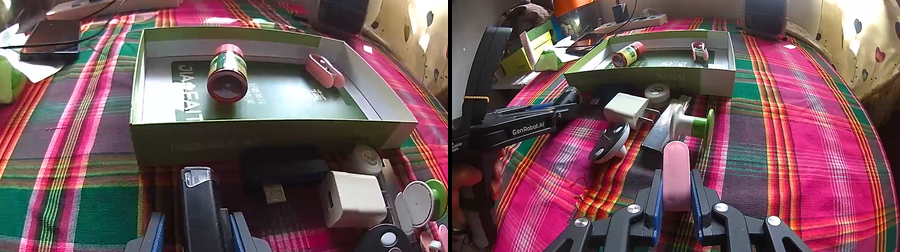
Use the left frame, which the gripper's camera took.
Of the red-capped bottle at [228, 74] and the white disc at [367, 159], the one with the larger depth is the red-capped bottle.
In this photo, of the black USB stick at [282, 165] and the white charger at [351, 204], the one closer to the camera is the white charger.
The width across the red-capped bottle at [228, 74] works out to 3.0 cm.
